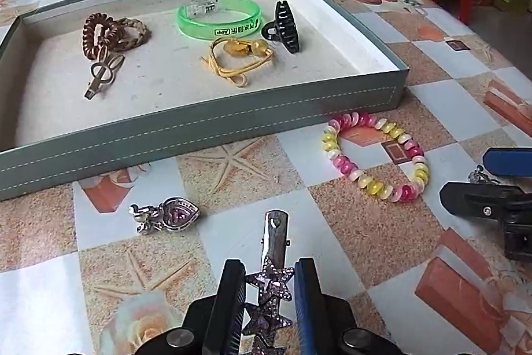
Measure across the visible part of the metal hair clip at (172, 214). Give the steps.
Real size ≈ 3.2 cm
Endpoints: (136, 221), (199, 210)
Apparent size = sqrt((199 - 136)^2 + (221 - 210)^2) = 64 px
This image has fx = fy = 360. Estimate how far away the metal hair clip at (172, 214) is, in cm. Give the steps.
Distance = focal length * real size / apparent size = 360 * 3.2 / 64 = 18.0 cm
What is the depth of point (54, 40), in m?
0.282
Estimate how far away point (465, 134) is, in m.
0.242
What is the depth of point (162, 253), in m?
0.164
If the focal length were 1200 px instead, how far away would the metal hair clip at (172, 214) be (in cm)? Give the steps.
Distance = focal length * real size / apparent size = 1200 * 3.2 / 64 = 60.0 cm
